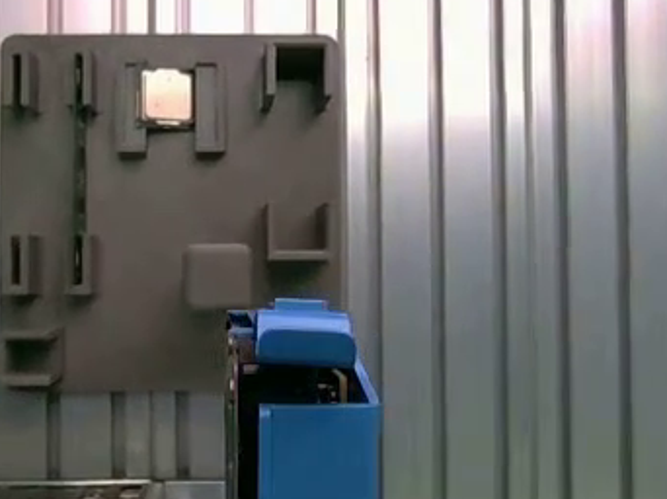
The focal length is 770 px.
**Question:** Checking: how far is point x=125, y=158 from the grey plate located at x=168, y=197?
1: 6.1 cm
2: 3.5 cm
3: 1.2 cm
4: 2.0 cm
**Answer:** 2

**Question:** Does point x=250, y=344 lie farther from the camera than point x=156, y=340?
1: No
2: Yes
**Answer:** 1

**Question:** Need depth of the grey plate located at x=168, y=197 from the camera.
1: 6.0 cm
2: 46.1 cm
3: 23.3 cm
4: 11.8 cm
**Answer:** 2

**Question:** Give me the depth of point x=254, y=110.
1: 103.5 cm
2: 47.1 cm
**Answer:** 2

**Question:** Say the depth of point x=283, y=8.
1: 48.3 cm
2: 91.2 cm
**Answer:** 1

**Question:** What's the depth of point x=137, y=268 in this frame?
1: 80.7 cm
2: 45.7 cm
3: 25.9 cm
4: 142.3 cm
**Answer:** 2

**Question:** Point x=125, y=158 — depth?
1: 45.7 cm
2: 76.8 cm
**Answer:** 1

**Question:** Looking at this photo, what's the depth of point x=418, y=184?
1: 49.2 cm
2: 159.8 cm
3: 88.6 cm
4: 27.3 cm
**Answer:** 1

